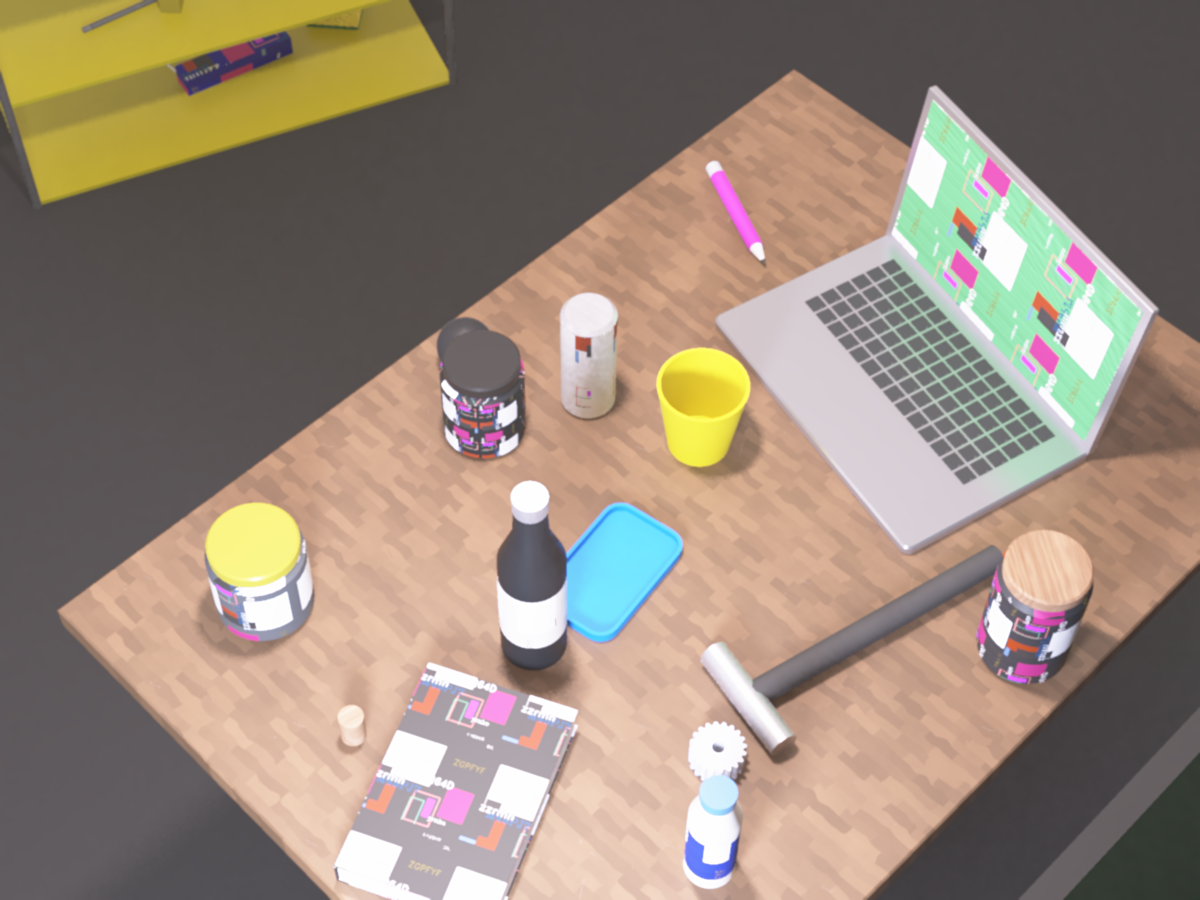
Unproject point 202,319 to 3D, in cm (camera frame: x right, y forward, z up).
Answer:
(-57.6, 297.2, 18.9)

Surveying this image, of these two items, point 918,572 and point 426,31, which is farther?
point 426,31

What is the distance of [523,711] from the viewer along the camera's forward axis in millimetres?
1779

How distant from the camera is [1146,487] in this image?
196.0 cm

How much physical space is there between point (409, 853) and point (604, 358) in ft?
1.65

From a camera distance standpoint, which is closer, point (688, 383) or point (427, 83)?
point (688, 383)

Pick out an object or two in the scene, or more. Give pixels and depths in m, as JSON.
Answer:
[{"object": "cup", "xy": [701, 397], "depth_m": 1.981}, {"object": "bottle", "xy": [713, 833], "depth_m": 1.636}]

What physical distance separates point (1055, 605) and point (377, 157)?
171.4 cm

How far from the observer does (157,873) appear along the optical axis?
2.47m

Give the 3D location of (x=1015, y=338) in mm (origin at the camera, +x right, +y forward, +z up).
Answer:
(405, 2001, 109)

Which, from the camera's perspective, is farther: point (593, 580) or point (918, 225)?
point (918, 225)

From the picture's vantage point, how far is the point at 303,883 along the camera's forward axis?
8.084ft

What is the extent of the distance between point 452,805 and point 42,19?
69.07 inches

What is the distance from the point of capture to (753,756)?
1.79m

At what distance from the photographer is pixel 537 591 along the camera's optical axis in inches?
68.01

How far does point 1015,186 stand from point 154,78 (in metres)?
1.76

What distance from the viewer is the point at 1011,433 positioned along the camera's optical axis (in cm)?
198.0

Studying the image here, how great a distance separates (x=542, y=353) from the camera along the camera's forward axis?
80.59 inches
